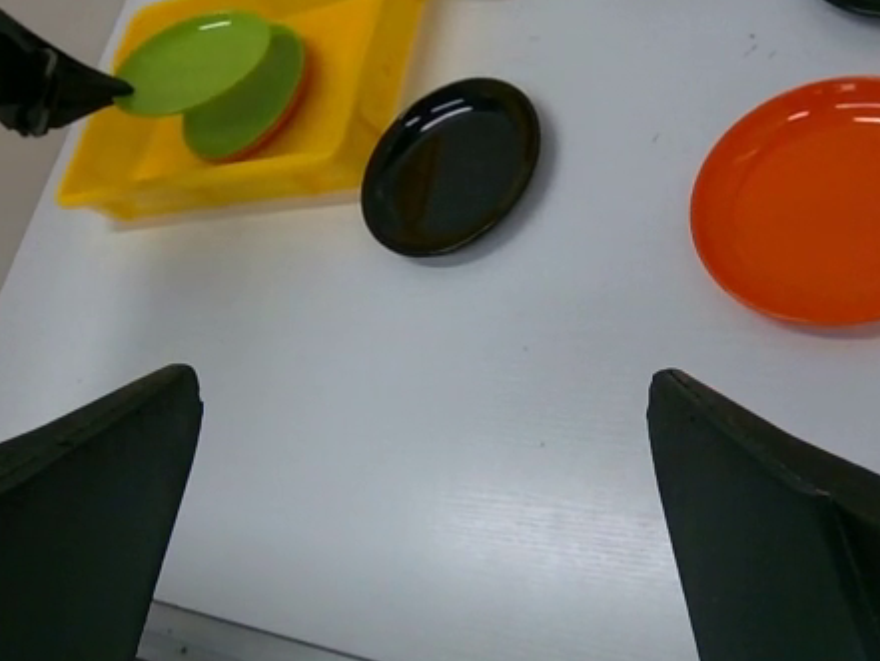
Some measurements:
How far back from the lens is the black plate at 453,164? 58.5 cm
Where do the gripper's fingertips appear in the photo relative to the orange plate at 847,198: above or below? below
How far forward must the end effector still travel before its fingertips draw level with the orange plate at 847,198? 22.9 cm
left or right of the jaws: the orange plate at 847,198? right
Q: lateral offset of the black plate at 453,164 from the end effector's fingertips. right 0.6 cm
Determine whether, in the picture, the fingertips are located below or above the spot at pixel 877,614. above
